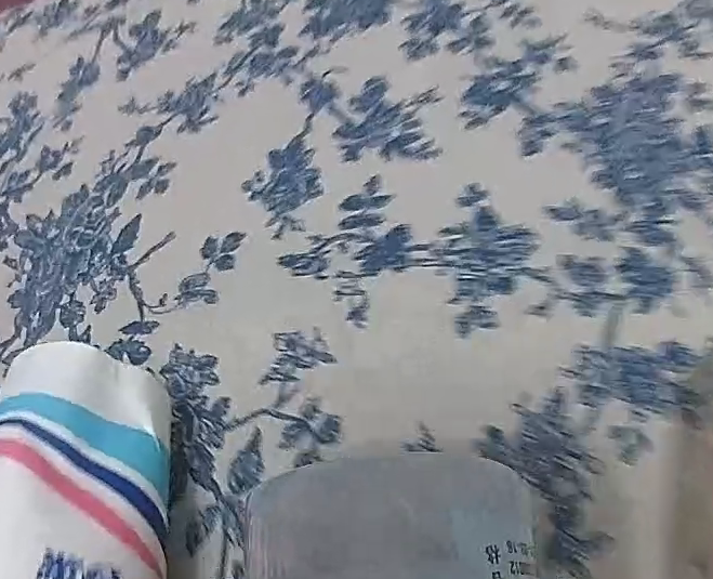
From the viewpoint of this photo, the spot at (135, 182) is 27.7 cm away.
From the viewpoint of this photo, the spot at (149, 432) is 16.7 cm away.
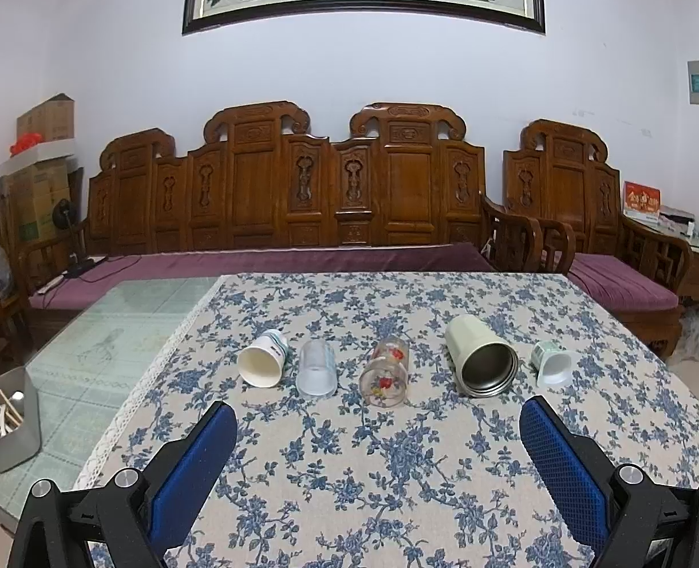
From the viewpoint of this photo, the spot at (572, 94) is 134.6 cm away.
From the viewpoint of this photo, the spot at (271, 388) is 50.9 cm away.
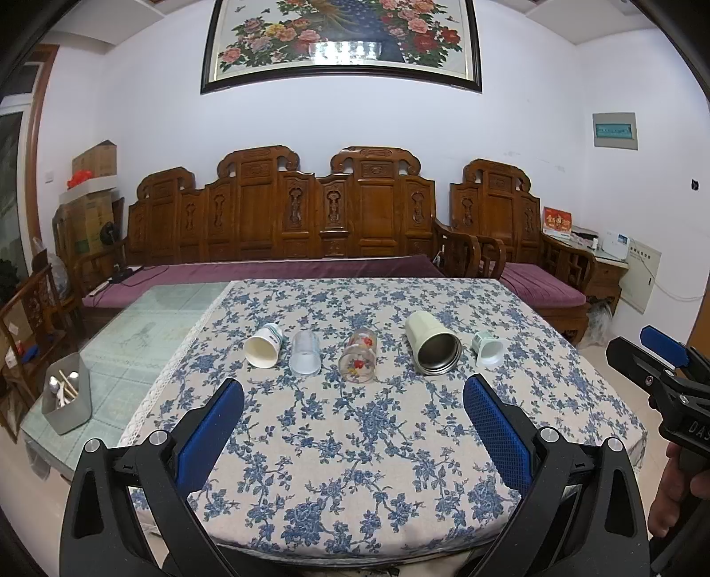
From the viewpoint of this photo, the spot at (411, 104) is 131.0 cm away.
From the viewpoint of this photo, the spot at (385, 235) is 153.7 cm away.
